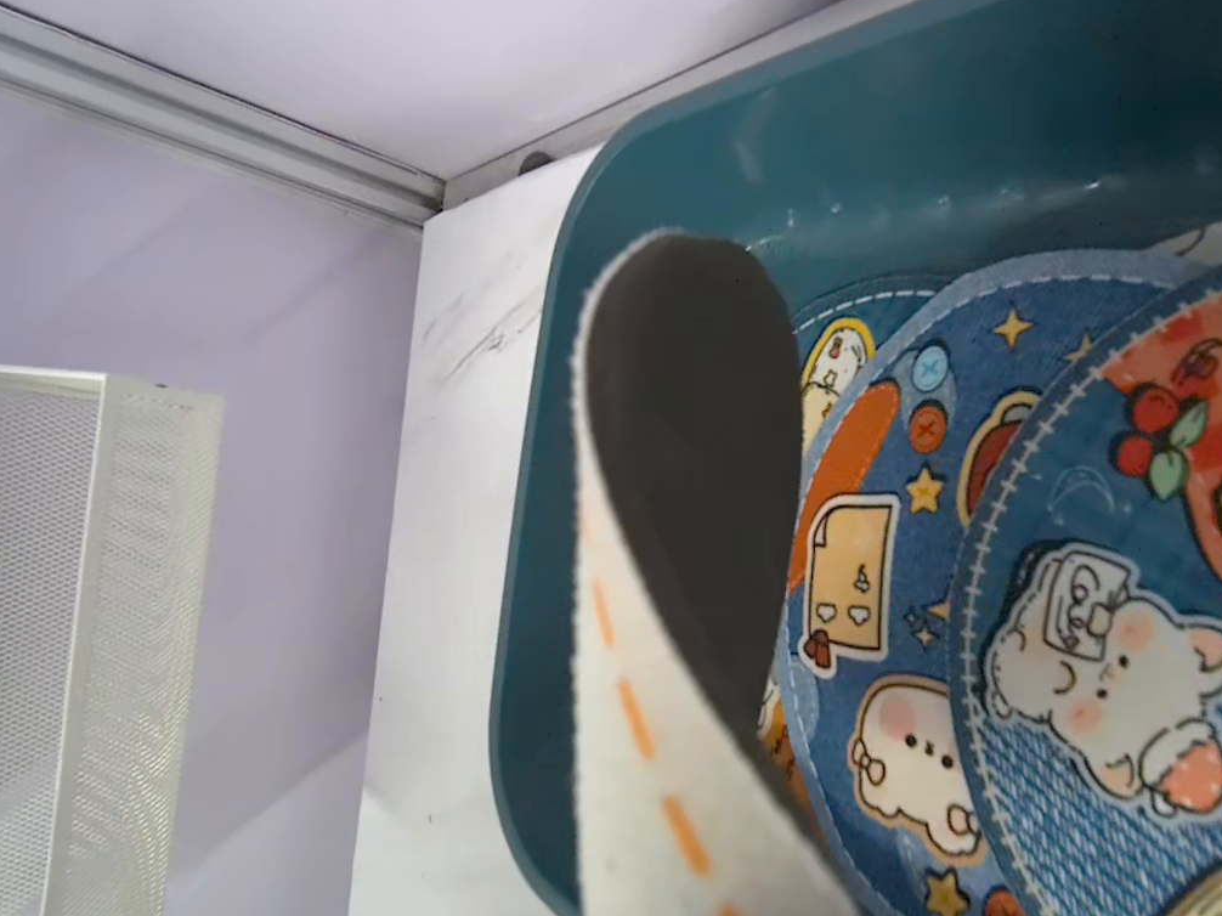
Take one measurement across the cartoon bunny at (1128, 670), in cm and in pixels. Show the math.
Real size ≈ 3.7 cm
Opposite edges: (1076, 752), (1169, 608)
Size in the image = sqrt((1169 - 1076)^2 + (752 - 608)^2) = 171 px
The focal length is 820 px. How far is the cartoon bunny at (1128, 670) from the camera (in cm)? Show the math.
Depth = focal length * real size / size in the image = 820 * 3.7 / 171 = 17.7 cm
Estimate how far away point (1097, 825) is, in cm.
18.5
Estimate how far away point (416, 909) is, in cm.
48.6
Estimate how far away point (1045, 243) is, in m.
0.233
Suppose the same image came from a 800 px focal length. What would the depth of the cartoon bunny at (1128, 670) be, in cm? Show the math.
Depth = focal length * real size / size in the image = 800 * 3.7 / 171 = 17.3 cm
